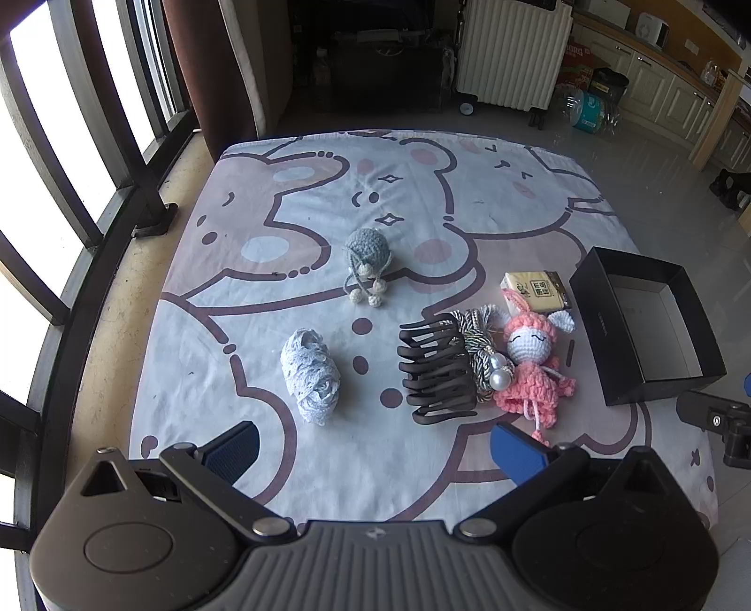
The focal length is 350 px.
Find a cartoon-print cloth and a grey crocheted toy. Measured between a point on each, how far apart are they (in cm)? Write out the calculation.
Cartoon-print cloth: pixel (465, 211), depth: about 46.5 cm
Grey crocheted toy: pixel (366, 249), depth: about 36.2 cm
Offset in the image plane: about 16.5 cm
Depth offset = 46.5 - 36.2 = 10.3 cm
Straight-line distance = sqrt(offset in the image plane^2 + depth offset^2) = sqrt(16.5^2 + 10.3^2) = 19.5 cm
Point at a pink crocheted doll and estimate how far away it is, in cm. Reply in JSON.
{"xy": [535, 389], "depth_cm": 29.1}
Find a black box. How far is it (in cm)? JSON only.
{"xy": [653, 342], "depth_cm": 37.3}
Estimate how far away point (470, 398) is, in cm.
28.7
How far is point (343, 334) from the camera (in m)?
0.36
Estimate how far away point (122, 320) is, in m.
0.44
